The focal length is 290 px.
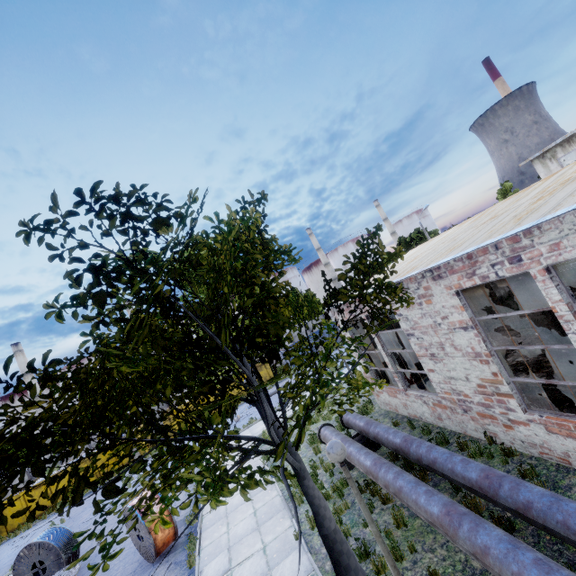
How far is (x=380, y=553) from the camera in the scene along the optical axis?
20.6 feet

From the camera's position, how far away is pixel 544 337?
27.7 ft

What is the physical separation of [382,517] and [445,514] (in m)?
2.92

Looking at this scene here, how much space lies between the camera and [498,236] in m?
5.48

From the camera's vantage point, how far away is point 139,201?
3.01 metres

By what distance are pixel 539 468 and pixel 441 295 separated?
4.27m

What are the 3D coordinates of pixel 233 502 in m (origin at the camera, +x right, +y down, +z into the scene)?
(-2.15, 8.47, 11.36)

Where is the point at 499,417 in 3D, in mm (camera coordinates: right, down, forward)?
(5301, 3230, 7203)

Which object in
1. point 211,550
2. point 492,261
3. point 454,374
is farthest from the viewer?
point 211,550

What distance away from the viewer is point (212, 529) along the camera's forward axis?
10.3m

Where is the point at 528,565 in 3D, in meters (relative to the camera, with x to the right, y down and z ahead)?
(3.08, 3.55, 3.68)

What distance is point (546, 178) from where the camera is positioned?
884 cm

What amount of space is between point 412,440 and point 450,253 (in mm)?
4791

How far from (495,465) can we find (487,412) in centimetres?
120

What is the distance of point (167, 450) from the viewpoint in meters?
4.51

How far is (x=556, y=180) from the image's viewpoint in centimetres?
738

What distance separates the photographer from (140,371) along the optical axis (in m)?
4.33

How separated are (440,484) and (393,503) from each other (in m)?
1.28

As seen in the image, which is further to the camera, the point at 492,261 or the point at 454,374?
the point at 454,374

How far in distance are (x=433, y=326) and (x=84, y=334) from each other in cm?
811

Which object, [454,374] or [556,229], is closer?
[556,229]

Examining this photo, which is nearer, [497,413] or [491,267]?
[491,267]

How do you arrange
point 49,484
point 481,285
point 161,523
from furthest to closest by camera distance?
point 481,285
point 161,523
point 49,484
